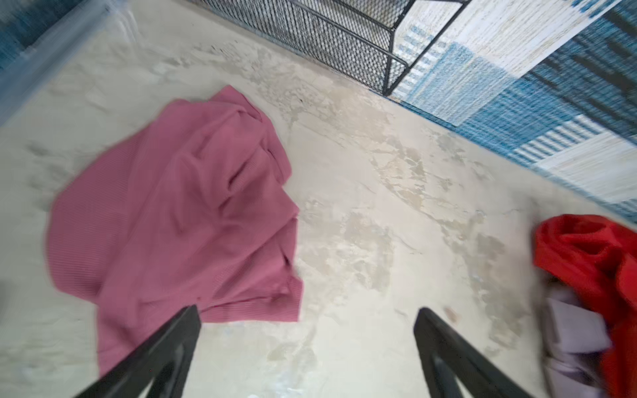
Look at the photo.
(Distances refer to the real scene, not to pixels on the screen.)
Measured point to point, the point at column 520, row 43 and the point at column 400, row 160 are 0.222 meters apart.
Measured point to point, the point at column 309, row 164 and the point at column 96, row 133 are 0.231 meters apart.
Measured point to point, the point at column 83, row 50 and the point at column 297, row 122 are 0.258 meters apart.
